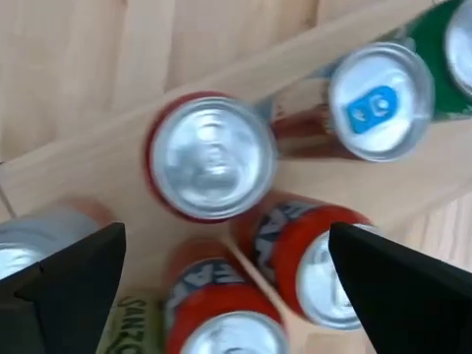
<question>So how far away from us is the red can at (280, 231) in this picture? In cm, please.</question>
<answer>roughly 17 centimetres</answer>
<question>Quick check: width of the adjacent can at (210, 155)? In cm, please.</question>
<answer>roughly 6 centimetres</answer>
